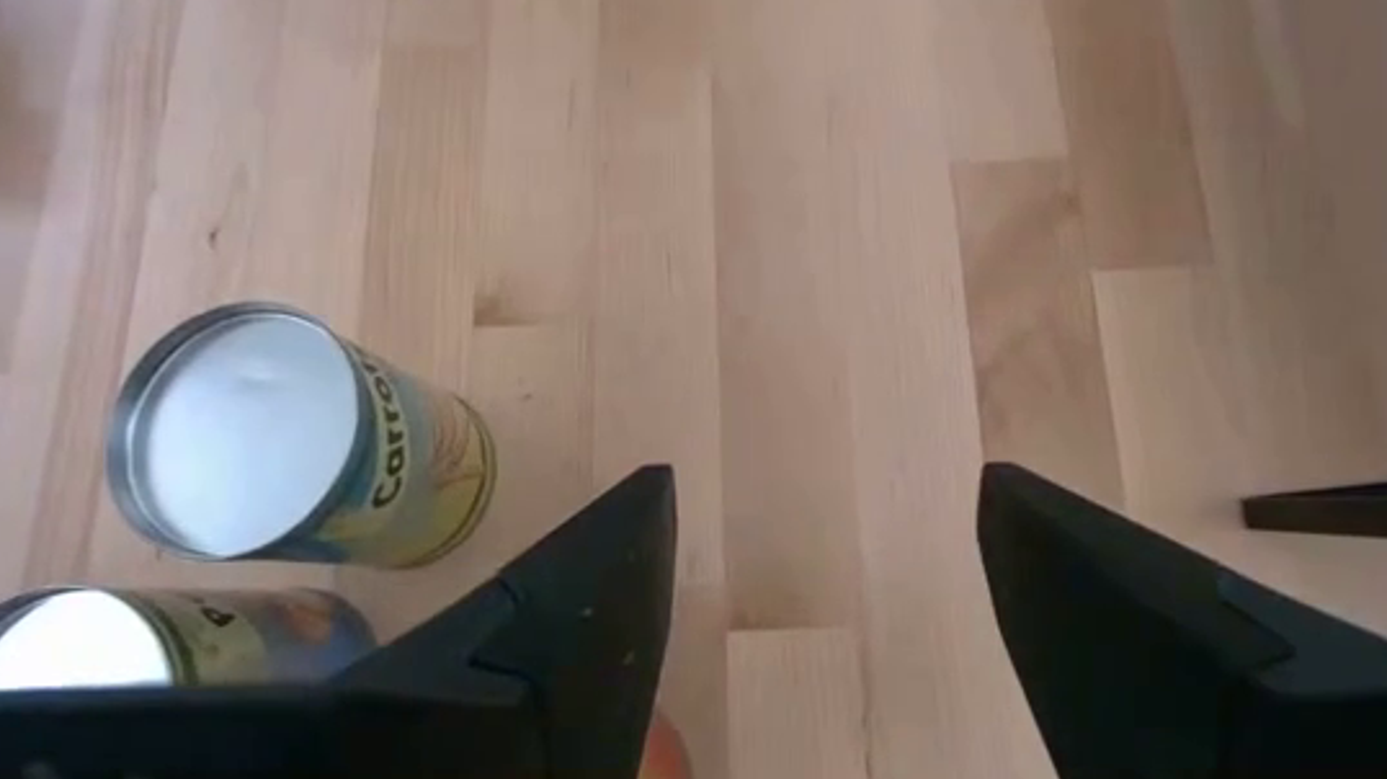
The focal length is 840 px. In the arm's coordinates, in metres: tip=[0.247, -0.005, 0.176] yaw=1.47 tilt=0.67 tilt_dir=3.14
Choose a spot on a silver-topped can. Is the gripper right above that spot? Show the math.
Silver-topped can: pixel (290, 455)
Where the gripper would land: (833, 579)
Offset right in the picture ≈ -0.140 m
Offset up in the picture ≈ 0.026 m
Picture right, in the arm's axes = (cos(yaw), sin(yaw)) = (cos(1.47), sin(1.47)) = (0.101, 0.995)
Picture up, in the arm's axes = (-sin(yaw), cos(yaw)) = (-0.995, 0.101)
Move = offset right * picture right + offset up * picture up = -0.140 * (0.101, 0.995) + 0.026 * (-0.995, 0.101) = (-0.040, -0.137) m
Target = tip + move = (0.247, -0.005) + (-0.040, -0.137) = (0.207, -0.142) m
Length of the move = sqrt((-0.040)^2 + (-0.137)^2) = 0.143 m
Lined up (within 0.02 m)? 0.143 >= 0.02, so no
